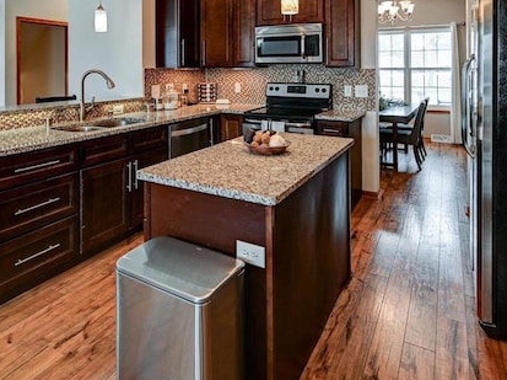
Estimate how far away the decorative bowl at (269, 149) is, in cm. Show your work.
Opposite edges: (245, 145), (287, 149)
True span ≈ 22.6 cm
Apparent span = sqrt((287 - 245)^2 + (149 - 145)^2) = 42 px
Focal length ≈ 420 px
Distance from the camera = focal length * true span / apparent span = 420 * 22.6 / 42 = 226.0 cm
